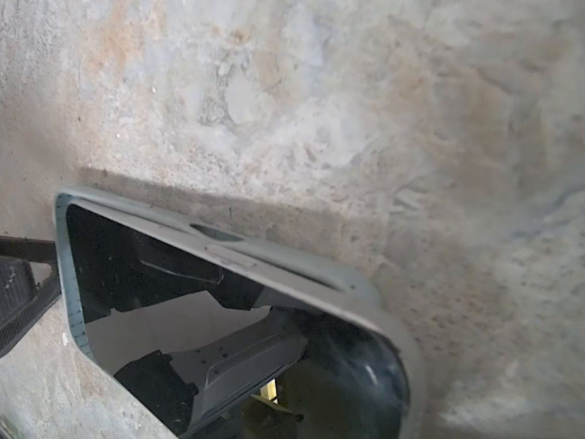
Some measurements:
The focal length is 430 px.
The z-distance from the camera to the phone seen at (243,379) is 0.114 metres.
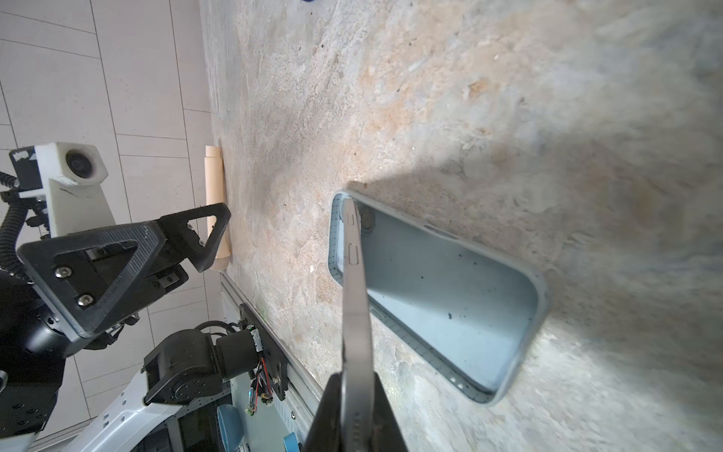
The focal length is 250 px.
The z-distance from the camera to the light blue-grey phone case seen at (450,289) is 0.142 metres.
